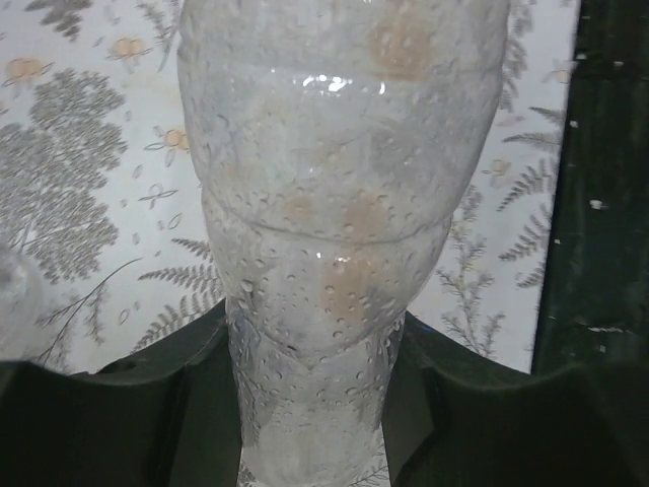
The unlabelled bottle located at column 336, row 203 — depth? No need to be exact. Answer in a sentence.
In camera coordinates, the unlabelled bottle located at column 336, row 203 has a depth of 6 cm.
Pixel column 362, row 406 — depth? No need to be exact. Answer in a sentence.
In camera coordinates, pixel column 362, row 406 has a depth of 10 cm.
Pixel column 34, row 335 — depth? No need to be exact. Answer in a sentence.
In camera coordinates, pixel column 34, row 335 has a depth of 22 cm.
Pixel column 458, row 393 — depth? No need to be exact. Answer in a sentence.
In camera coordinates, pixel column 458, row 393 has a depth of 6 cm.
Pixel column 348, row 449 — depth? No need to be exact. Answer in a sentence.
In camera coordinates, pixel column 348, row 449 has a depth of 11 cm.
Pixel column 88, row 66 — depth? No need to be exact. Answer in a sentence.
In camera coordinates, pixel column 88, row 66 has a depth of 23 cm.
